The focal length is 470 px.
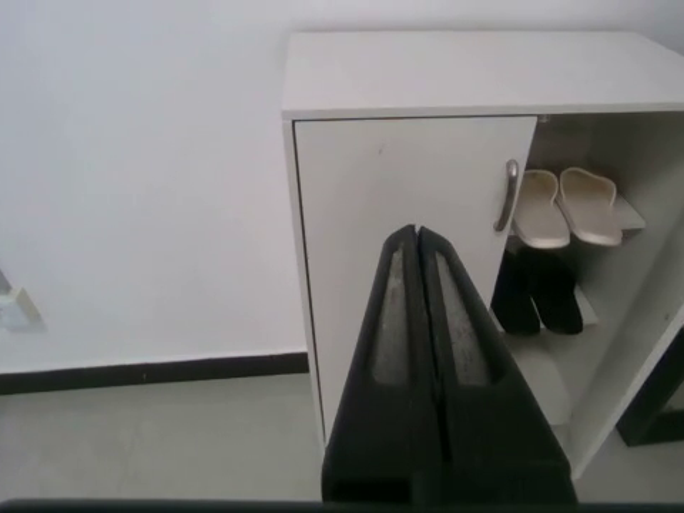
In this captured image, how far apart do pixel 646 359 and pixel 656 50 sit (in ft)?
1.34

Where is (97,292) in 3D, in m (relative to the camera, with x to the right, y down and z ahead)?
(-0.442, 0.067, 0.879)

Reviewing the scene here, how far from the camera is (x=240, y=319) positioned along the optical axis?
946 mm

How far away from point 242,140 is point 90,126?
20.7 centimetres

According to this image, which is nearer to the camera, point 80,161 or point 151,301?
point 80,161

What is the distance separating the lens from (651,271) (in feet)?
1.94

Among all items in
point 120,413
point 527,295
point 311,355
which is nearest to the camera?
point 311,355

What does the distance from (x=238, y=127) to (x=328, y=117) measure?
32.7 centimetres

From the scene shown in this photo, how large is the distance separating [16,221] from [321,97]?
614 millimetres

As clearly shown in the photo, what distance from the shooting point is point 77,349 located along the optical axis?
97.3 centimetres

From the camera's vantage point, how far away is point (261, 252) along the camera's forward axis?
84.0 centimetres

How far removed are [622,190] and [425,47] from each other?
368 mm

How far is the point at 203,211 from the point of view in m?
0.78

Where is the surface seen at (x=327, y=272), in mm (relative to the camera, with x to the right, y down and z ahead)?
(-15, 18, 516)

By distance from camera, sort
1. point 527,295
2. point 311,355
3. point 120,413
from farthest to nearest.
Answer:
1. point 120,413
2. point 527,295
3. point 311,355

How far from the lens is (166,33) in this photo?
1.997 feet

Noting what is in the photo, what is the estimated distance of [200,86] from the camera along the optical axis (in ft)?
2.14

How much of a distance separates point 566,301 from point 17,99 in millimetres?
858

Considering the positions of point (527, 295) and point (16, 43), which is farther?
point (527, 295)

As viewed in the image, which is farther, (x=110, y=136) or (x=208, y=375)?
(x=208, y=375)

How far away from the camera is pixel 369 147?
0.43 metres

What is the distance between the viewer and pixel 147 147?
705 mm

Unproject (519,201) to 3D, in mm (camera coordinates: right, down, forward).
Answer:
(237, -73, 603)
